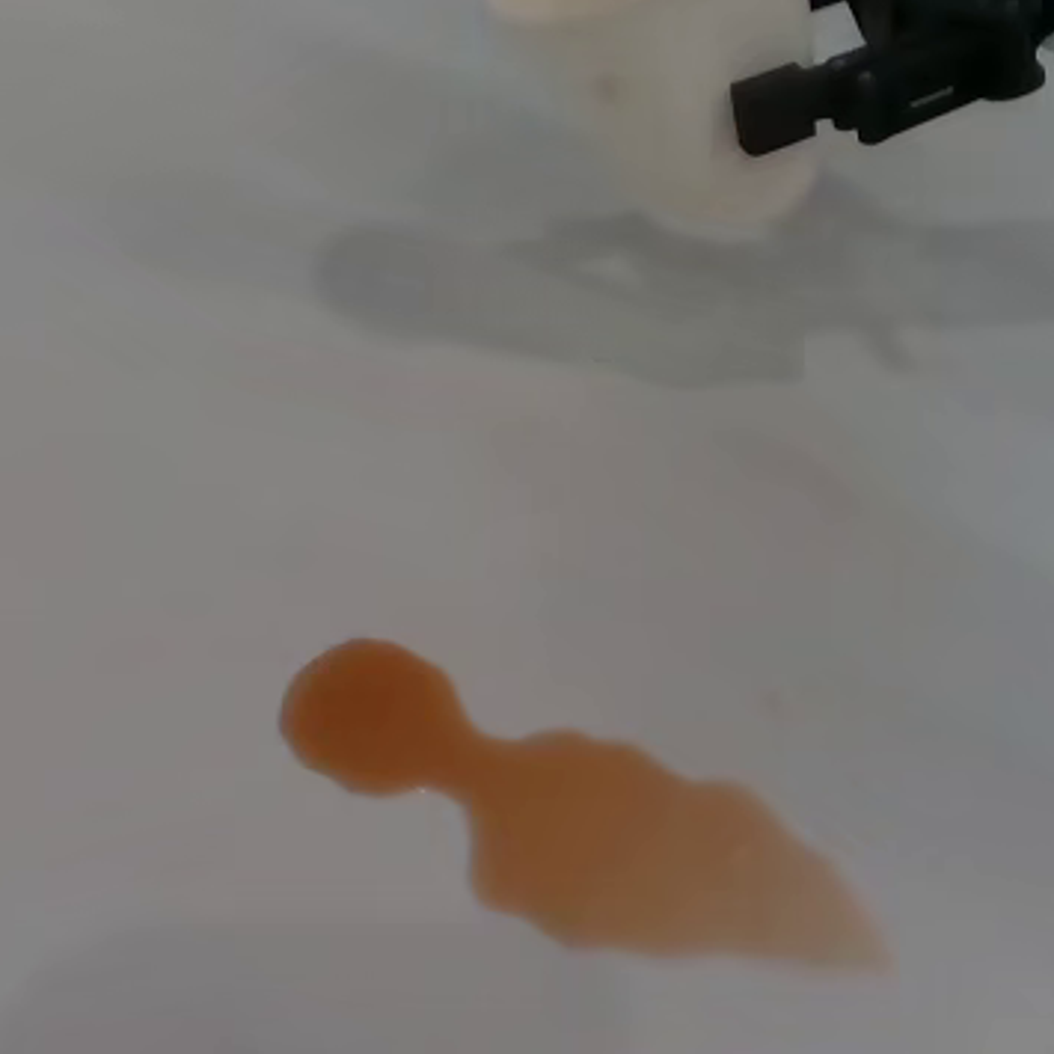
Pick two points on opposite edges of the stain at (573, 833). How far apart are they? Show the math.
Real span ≈ 12.8 cm
Edge pixels: (282, 714), (889, 962)
Apparent span = √((889 - 282)² + (962 - 714)²) = 656 px
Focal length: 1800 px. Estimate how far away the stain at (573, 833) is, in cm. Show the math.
Depth = focal length · real span / apparent span = 1800 · 12.8 / 656 = 35.1 cm
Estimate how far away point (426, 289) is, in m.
0.52
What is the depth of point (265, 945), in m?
0.31
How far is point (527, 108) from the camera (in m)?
0.64
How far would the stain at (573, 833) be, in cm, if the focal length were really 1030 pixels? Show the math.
Depth = focal length · real span / apparent span = 1030 · 12.8 / 656 = 20.1 cm
